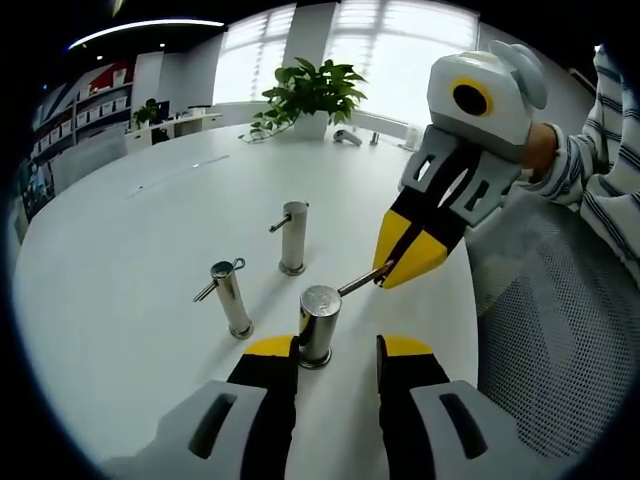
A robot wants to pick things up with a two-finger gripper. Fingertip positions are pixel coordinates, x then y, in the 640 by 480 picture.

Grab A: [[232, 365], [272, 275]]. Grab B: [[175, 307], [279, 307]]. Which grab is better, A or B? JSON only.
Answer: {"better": "B", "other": "slips"}

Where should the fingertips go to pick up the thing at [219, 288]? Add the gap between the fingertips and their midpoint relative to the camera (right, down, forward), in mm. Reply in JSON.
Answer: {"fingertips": [[197, 302], [259, 312]], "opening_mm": 43, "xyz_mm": [-66, 39, 115]}

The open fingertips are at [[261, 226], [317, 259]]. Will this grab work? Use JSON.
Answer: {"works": true}

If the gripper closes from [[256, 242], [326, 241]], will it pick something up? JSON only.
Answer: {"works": true}

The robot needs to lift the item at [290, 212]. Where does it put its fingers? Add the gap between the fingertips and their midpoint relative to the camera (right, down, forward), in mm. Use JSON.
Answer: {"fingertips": [[257, 241], [322, 233]], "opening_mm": 58, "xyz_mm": [-37, -7, 180]}

